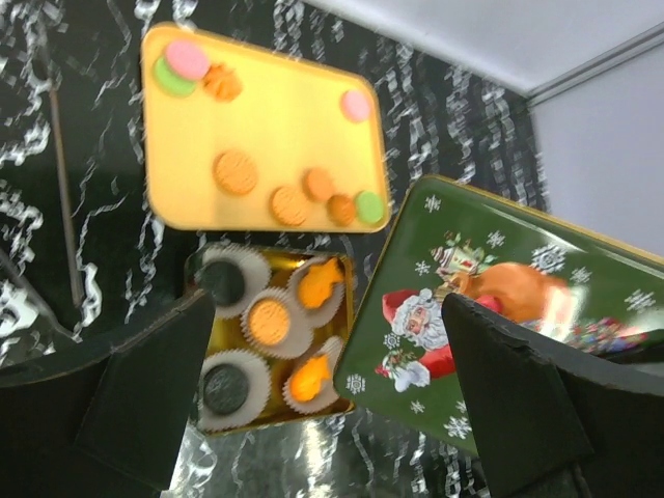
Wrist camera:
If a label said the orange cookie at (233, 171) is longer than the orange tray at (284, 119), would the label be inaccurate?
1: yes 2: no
1
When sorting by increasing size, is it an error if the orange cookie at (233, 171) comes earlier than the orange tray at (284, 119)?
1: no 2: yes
1
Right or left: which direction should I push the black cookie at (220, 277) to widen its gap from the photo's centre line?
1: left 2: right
1
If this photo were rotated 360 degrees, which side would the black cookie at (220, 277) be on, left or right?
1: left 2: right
1
